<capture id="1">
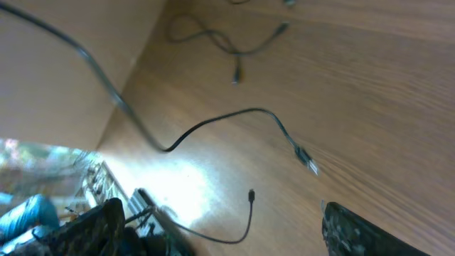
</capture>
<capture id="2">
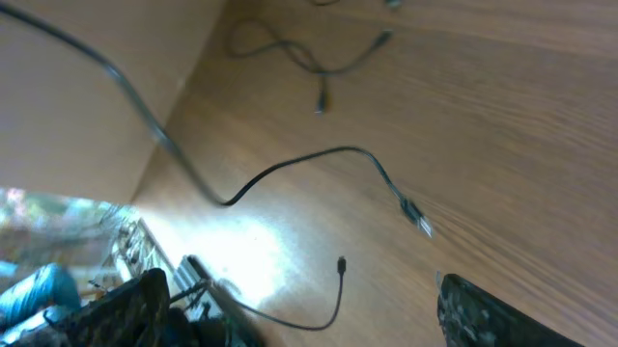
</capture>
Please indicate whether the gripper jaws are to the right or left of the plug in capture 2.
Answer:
left
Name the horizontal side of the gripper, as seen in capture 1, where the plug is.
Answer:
right
